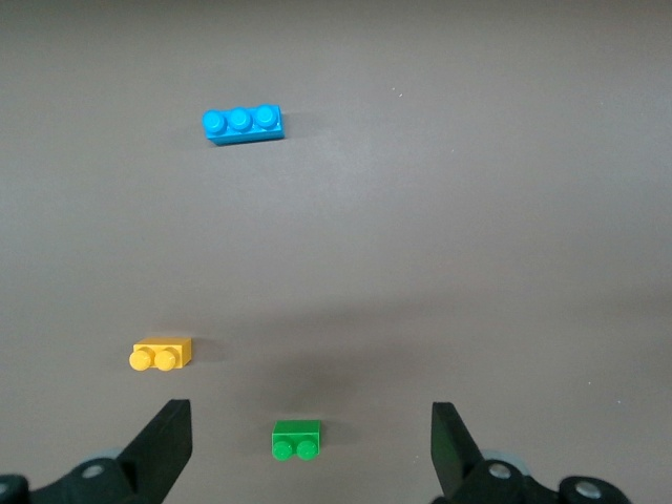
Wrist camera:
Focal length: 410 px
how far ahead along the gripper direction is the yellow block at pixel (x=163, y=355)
13.2in
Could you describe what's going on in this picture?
Three toy building bricks, one blue, one yellow and one green, lie spread out on a plain grey surface. Two black gripper fingers reach in from the bottom corners, and soft shadows fall across the surface.
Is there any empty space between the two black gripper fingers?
Yes, there's a gap between them.
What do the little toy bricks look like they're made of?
They look like they're made of plastic.
